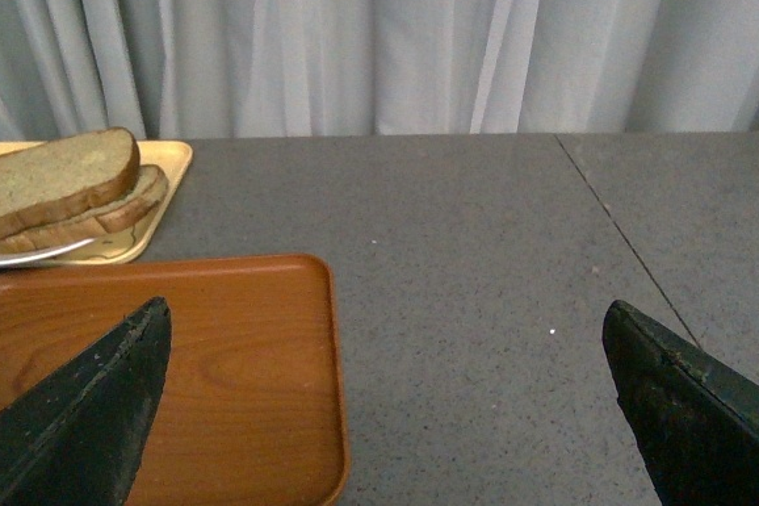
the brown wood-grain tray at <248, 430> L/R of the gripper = left
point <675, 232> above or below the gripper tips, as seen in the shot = above
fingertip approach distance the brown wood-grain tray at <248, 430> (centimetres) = 14
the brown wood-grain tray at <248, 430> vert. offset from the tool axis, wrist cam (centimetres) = 23 down
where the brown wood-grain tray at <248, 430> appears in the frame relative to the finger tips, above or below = below
